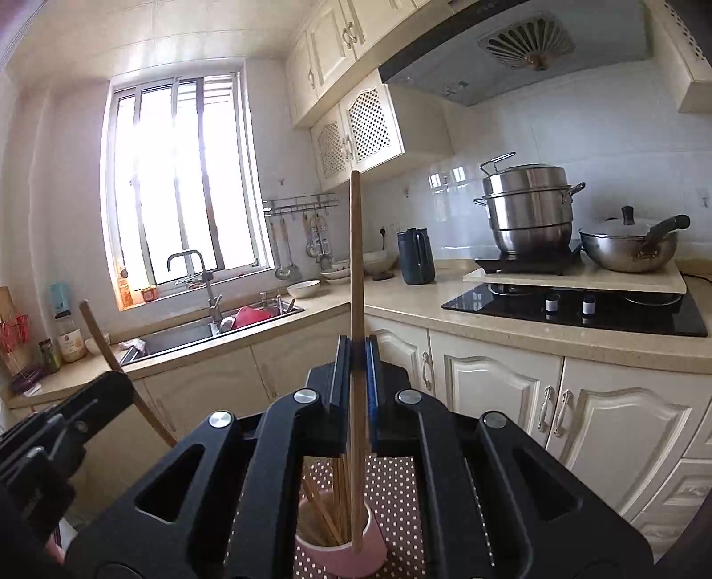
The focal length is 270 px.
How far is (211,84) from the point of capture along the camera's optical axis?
1.33 meters

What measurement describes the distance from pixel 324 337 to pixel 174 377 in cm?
60.3

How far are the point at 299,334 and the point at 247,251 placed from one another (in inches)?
30.89

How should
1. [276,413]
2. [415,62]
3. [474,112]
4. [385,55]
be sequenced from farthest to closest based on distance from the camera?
[474,112]
[385,55]
[415,62]
[276,413]

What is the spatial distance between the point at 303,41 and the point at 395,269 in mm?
1544

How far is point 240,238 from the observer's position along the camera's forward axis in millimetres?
1522

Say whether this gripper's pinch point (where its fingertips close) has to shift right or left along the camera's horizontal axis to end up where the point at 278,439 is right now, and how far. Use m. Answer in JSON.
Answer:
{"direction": "left", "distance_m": 0.022}

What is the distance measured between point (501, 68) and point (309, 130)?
1.27 m

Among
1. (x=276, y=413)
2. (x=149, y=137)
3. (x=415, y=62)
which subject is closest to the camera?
(x=276, y=413)

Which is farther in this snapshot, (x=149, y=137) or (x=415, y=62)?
(x=149, y=137)

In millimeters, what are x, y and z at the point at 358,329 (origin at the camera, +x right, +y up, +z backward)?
(0, -27, -130)

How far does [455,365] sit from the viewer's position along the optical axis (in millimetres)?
719

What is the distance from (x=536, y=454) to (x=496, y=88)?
4.011 feet

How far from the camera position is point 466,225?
126.5cm

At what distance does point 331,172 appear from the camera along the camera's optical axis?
1.53 metres

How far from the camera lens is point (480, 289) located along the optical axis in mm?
876

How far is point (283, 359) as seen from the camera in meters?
0.97

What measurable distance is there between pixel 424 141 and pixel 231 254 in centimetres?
121.0

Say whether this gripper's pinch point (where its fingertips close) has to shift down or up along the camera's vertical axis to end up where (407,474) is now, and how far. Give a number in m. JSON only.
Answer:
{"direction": "down", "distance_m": 0.272}

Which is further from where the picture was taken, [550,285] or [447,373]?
[447,373]

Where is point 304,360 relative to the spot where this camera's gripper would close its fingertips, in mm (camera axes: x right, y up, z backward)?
(-208, -301, -884)

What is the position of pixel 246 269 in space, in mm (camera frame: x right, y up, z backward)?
(-653, 19, -1523)

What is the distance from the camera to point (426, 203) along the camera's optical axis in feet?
4.72

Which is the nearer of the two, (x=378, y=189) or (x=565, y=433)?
(x=565, y=433)

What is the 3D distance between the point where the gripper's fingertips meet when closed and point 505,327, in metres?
0.57

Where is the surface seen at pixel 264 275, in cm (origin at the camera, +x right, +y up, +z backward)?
(-52.1, -1.5, -148.9)

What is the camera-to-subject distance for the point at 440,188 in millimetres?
1328
